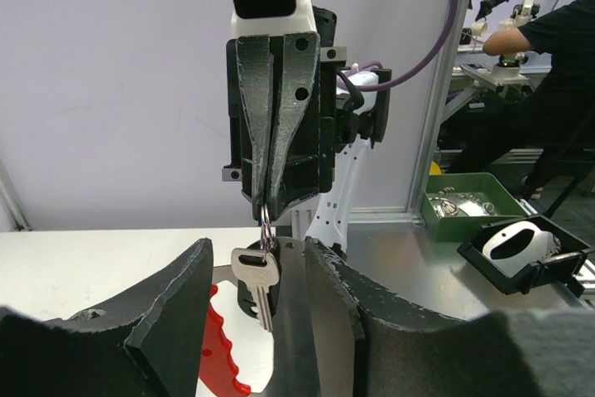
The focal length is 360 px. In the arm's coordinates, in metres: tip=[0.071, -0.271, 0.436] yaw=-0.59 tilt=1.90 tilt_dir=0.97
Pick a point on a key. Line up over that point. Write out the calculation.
Key: at (257, 278)
Spot straight below the gripper: below the image
Offset right in the image ≈ -0.002 m
Offset up in the image ≈ 0.008 m
Image right, in the arm's axes = (cos(yaw), sin(yaw)) = (cos(-0.59), sin(-0.59)) = (0.831, -0.556)
Image up, in the arm's axes = (-sin(yaw), cos(yaw)) = (0.556, 0.831)
Move = offset right · image right + offset up · image up = -0.002 · (0.831, -0.556) + 0.008 · (0.556, 0.831) = (0.003, 0.008) m
Goal = tip + move = (0.071, -0.271) + (0.003, 0.008) = (0.074, -0.263) m
Length of the move = √(0.003² + 0.008²) = 0.009 m
Lined up before moving (within 0.02 m)? 0.009 < 0.02, so yes
